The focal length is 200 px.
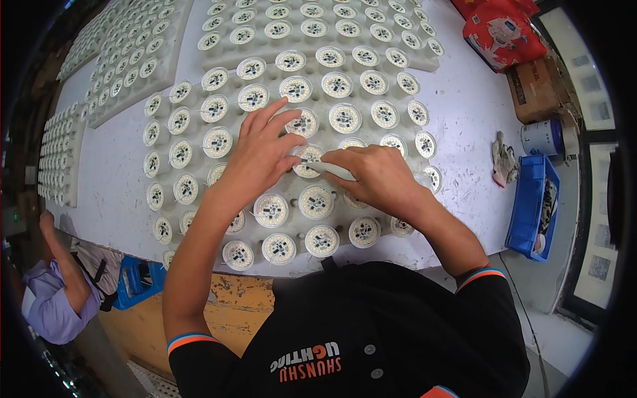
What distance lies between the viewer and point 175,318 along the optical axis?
18.7 centimetres

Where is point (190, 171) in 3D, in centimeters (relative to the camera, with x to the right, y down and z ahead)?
(-23.6, -5.2, 33.5)

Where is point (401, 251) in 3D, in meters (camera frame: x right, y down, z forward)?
(0.194, 0.118, 0.416)

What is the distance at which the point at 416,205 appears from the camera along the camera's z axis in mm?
219

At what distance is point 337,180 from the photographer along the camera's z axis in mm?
261

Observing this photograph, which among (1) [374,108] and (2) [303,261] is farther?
(2) [303,261]

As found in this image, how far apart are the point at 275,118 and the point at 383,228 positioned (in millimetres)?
274

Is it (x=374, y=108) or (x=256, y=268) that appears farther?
(x=256, y=268)

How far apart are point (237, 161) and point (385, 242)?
0.337 metres

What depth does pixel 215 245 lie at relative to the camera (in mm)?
232

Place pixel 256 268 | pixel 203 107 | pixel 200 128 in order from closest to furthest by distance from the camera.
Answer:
pixel 203 107 → pixel 200 128 → pixel 256 268

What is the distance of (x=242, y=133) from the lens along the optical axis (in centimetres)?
25.5

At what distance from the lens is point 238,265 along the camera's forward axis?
0.317 m

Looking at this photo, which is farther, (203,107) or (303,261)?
(303,261)

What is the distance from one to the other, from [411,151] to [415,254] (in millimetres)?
234

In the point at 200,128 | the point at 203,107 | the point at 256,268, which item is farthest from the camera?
the point at 256,268

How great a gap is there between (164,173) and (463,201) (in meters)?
0.703

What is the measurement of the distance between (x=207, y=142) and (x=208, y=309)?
137.5cm

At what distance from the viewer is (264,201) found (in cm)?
31.3

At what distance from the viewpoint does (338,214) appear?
14.19 inches

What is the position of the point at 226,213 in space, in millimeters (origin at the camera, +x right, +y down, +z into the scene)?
(-105, 17, 228)

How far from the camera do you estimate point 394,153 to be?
23.3cm

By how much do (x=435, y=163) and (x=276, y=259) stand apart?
0.403 meters
